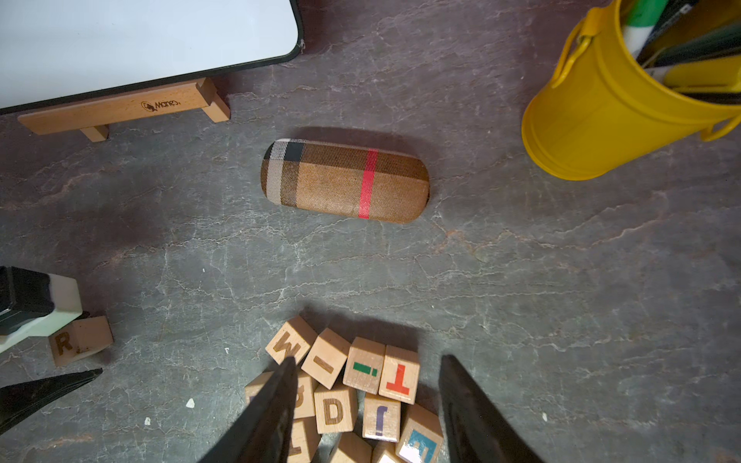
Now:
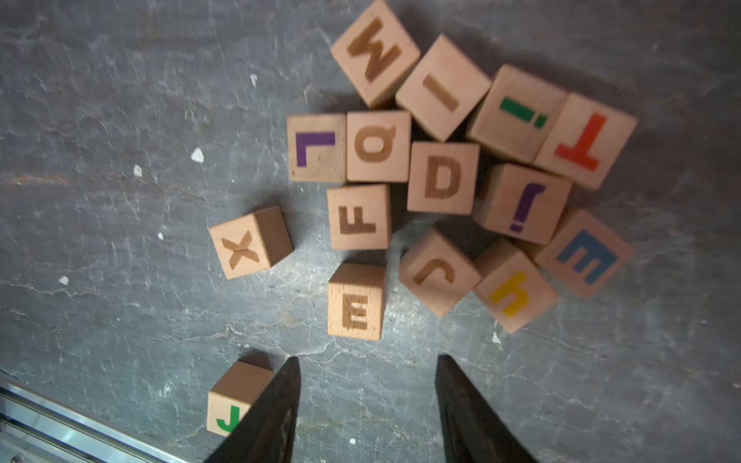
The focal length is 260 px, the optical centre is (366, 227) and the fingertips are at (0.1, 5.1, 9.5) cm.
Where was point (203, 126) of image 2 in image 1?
[195, 383]
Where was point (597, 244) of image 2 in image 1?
[423, 437]
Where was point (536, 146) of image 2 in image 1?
[376, 385]
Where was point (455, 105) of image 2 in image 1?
[331, 369]
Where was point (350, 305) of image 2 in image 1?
out of view
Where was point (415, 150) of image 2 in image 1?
[315, 397]
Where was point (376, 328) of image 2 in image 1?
out of view
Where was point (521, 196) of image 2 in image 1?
[376, 415]
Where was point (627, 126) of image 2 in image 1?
[416, 369]
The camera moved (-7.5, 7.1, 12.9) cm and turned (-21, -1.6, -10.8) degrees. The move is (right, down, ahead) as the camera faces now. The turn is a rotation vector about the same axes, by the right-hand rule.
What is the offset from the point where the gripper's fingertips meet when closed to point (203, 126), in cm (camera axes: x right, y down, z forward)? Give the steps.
Same point in image 1: (195, 383)
Lens distortion: small, but non-square pixels can throw off triangulation
Estimated depth: about 16.8 cm
Right of the camera: about -10.5 cm
Down from the camera: about -6.1 cm
Offset = (right, down, depth) - fingertips = (-10.5, -6.1, 16.8) - (0.1, 5.1, 9.5) = (-10.6, -11.2, 7.3) cm
If I closed now, would that point be between the fingertips? no
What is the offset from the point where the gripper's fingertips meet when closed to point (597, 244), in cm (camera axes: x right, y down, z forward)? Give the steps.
Same point in image 1: (423, 437)
Lens distortion: small
Corrected for the turn = (423, 437) rotated by (21, 1.6, 10.8) degrees = (394, 318)
Shift in x = 394 - 597 = -203 px
Pixels from centre = 394 - 366 = 28 px
Depth = (focal length * move right - pixels from centre * move ahead) / shift = (260 * (-7.5) - 28 * 12.9) / (-203) = (-1950 - 361.2) / (-203) = -2311.2 / (-203) = 11.4 cm
Right of the camera = (x - centre x) * depth / focal length = (597 - 366) * 11.4 / 260 = 10.1 cm
Down from the camera = (y - centre y) * depth / focal length = (244 - 227) * 11.4 / 260 = 0.7 cm
Offset = (right, down, depth) - fingertips = (10.1, 0.7, 11.4) - (0.1, 5.1, 9.5) = (10.0, -4.4, 1.9) cm
If I closed now, would that point be between the fingertips? no
